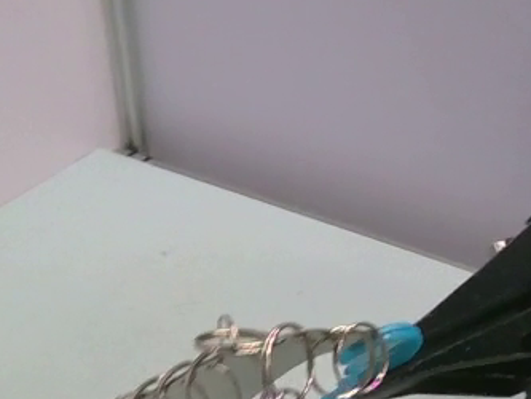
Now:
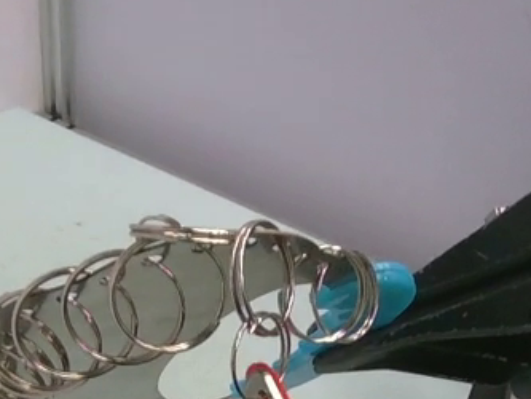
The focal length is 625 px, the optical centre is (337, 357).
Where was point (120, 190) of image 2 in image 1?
[196, 216]
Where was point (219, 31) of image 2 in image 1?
[270, 56]
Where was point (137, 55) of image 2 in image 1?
[199, 86]
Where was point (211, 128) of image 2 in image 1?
[271, 145]
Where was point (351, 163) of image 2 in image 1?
[404, 164]
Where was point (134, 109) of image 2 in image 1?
[201, 135]
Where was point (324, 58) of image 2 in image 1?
[369, 70]
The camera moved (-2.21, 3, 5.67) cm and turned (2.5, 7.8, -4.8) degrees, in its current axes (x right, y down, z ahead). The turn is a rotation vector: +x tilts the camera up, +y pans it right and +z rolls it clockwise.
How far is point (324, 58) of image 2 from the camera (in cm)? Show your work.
Match in image 1: (369, 70)
Lens distortion: small
With the camera's turn undone = (369, 70) rotated by (-2.5, -7.8, 4.8) degrees = (306, 103)
Shift in y = 103 - 58 = 45 px
Pixels from centre = 103 - 357 = -254 px
Depth = (focal length * move down - pixels from centre * move ahead) / shift = (625 * 3 - (-254) * 5.67) / 45 = (1875 - (-1440.18)) / 45 = 3315.18 / 45 = 73.7 cm
